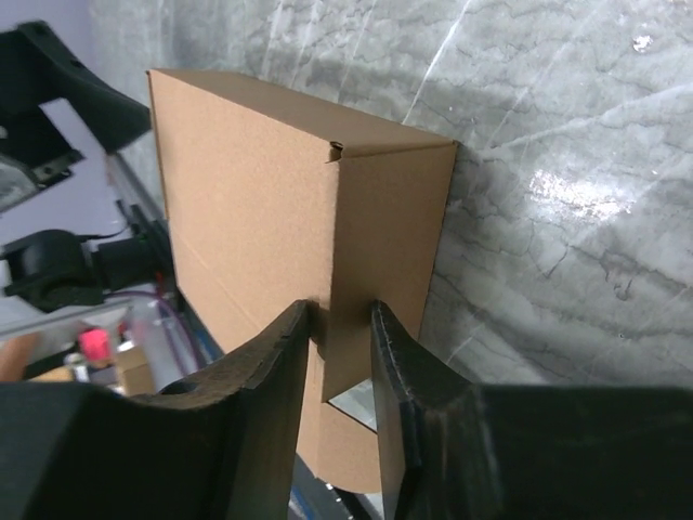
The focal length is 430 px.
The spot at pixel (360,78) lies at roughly 6.9 inches from the camera.
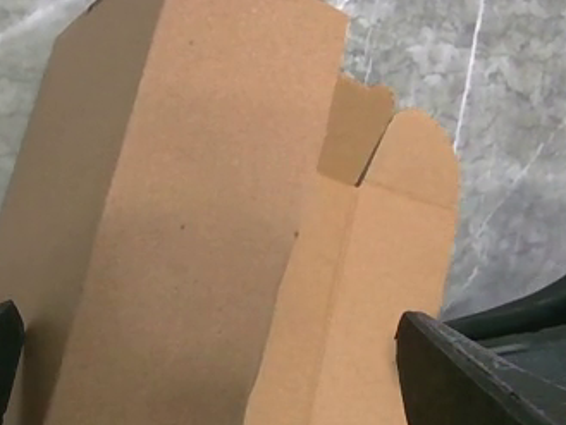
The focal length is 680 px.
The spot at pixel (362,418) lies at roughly 11.1 inches from the camera.
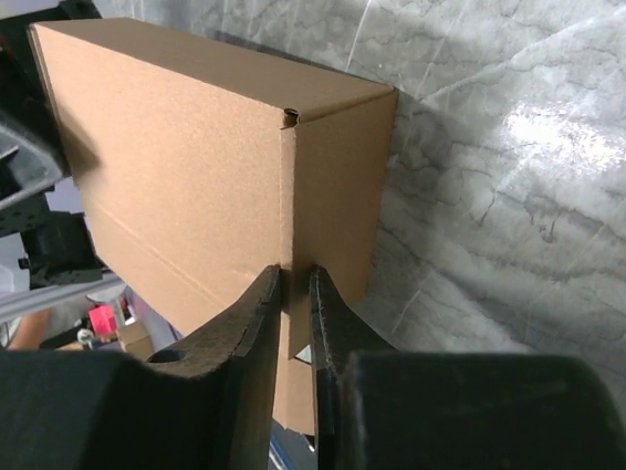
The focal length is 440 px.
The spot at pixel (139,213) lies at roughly 8.1 inches from the camera.
